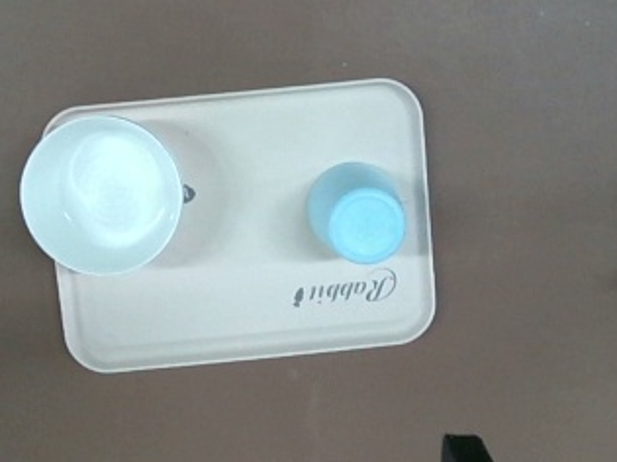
distance from camera to the point at (416, 46) - 60.6 cm.
distance the point at (561, 30) to the point at (490, 255) - 19.2 cm.
range to the point at (263, 343) - 64.2 cm.
the point at (490, 255) depth (from camera) - 64.4 cm.
the point at (561, 30) z distance from camera - 61.2 cm.
est. distance the point at (106, 253) to the point at (569, 408) - 41.2 cm.
